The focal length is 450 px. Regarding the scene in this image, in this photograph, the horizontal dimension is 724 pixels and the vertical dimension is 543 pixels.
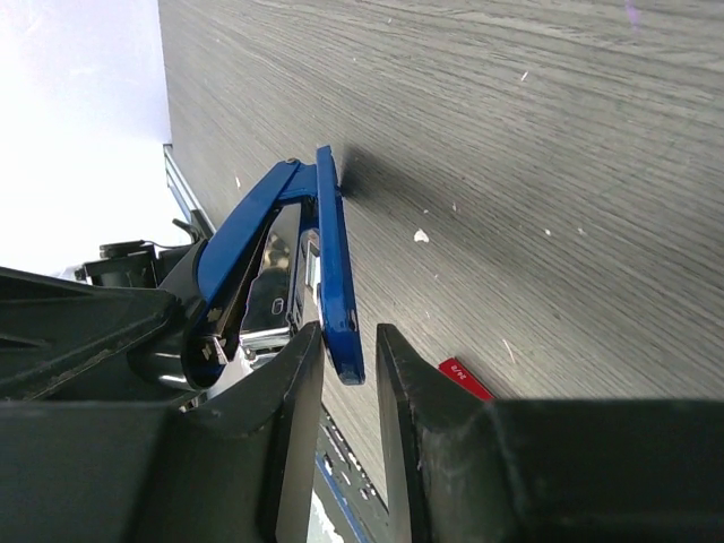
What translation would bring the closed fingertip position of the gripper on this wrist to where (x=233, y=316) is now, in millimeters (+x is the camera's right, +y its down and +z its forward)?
(-39, -4, 2)

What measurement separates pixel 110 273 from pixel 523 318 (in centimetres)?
44.5

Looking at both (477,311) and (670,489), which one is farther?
(477,311)

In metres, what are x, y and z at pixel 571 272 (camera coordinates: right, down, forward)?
(0.070, -0.001, 0.143)

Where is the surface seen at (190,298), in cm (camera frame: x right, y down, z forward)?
(-5.5, 0.7, 14.7)

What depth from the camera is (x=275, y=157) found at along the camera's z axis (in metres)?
0.338

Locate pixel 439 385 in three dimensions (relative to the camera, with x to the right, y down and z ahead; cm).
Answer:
(1.7, 2.2, 8.9)

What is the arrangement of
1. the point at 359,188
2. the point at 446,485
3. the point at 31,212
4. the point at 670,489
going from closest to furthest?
the point at 670,489, the point at 446,485, the point at 359,188, the point at 31,212

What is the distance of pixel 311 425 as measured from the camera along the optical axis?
104 millimetres

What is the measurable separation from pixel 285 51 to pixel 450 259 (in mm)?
190

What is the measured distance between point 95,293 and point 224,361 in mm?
48

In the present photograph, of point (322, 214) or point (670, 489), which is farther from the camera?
point (322, 214)

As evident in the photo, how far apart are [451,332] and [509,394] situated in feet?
0.122

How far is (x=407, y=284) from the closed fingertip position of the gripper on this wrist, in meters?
0.080

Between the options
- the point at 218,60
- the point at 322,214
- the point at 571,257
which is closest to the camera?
the point at 571,257

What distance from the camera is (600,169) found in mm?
128

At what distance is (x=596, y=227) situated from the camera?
0.133m

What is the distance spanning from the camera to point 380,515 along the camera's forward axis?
0.305 meters

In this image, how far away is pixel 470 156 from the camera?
17.0 cm

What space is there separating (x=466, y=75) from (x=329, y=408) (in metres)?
0.262

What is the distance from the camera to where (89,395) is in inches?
5.74

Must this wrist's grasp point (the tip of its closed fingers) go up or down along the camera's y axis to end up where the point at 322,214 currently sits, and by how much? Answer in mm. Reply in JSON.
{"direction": "up", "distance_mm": 42}

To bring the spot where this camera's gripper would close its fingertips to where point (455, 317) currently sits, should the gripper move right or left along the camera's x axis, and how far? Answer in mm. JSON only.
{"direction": "right", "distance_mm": 46}

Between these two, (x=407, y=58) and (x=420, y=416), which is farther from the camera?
(x=407, y=58)

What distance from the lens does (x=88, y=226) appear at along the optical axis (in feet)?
2.500

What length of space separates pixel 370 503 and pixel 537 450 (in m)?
0.320

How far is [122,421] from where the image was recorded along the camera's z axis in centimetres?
3.3
